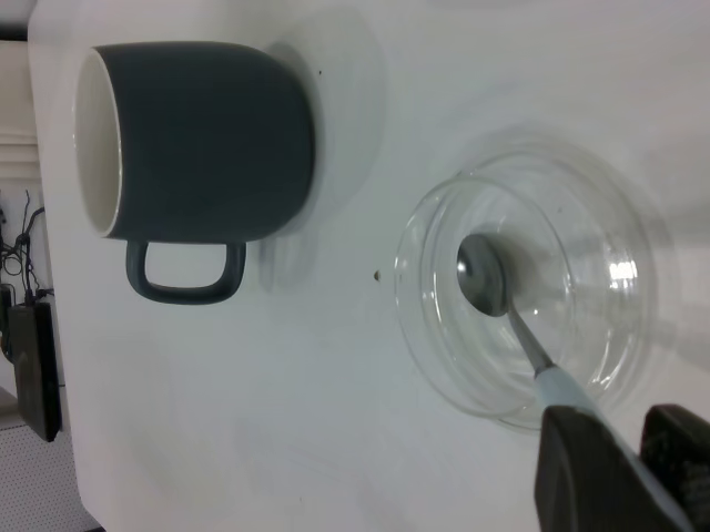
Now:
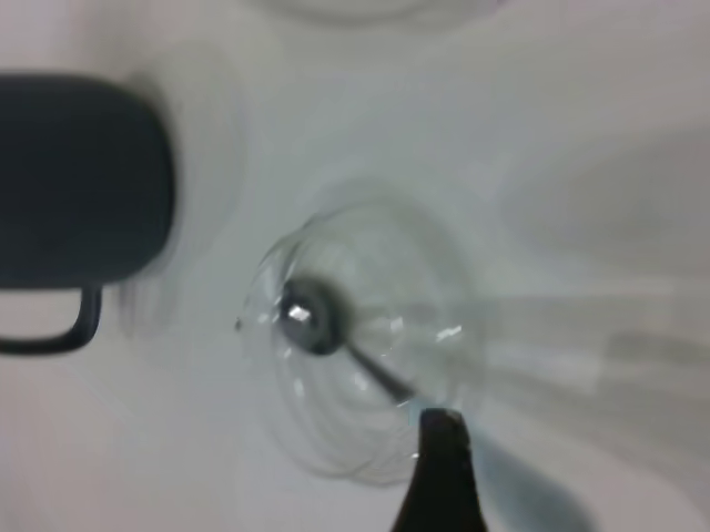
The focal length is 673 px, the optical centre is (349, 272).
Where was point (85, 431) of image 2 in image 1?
[223, 384]
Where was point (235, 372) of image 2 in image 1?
[373, 323]
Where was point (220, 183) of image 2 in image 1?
[361, 138]
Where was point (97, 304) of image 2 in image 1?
[241, 256]
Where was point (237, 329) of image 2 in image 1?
[377, 281]
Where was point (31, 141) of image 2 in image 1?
[191, 99]
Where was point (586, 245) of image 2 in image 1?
out of view
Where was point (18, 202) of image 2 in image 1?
[179, 156]
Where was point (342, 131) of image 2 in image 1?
[493, 75]
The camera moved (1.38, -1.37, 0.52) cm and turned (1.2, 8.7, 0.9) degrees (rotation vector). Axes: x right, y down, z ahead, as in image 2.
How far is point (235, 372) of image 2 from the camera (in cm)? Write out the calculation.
Match in image 1: (373, 323)
Lens distortion: small
Without the rotation = (373, 323) rotated by (-1.2, -8.7, -0.9) degrees = (271, 338)
Parallax in x = 271 - 235 = 36 px
Pixels from centre = 271 - 349 = -78 px
Depth = (focal length * move right - pixels from centre * move ahead) / parallax = (673 * 1.38 - (-78) * 0.52) / 36 = (928.74 - (-40.56)) / 36 = 969.3 / 36 = 26.9 cm
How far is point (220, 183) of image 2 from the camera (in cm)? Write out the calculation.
Match in image 1: (361, 138)
Lens distortion: small
Without the rotation = (361, 138) rotated by (-1.2, -8.7, -0.9) degrees = (256, 152)
Parallax in x = 256 - 220 = 36 px
Pixels from centre = 256 - 349 = -93 px
Depth = (focal length * move right - pixels from centre * move ahead) / parallax = (673 * 1.38 - (-93) * 0.52) / 36 = (928.74 - (-48.36)) / 36 = 977.1 / 36 = 27.1 cm
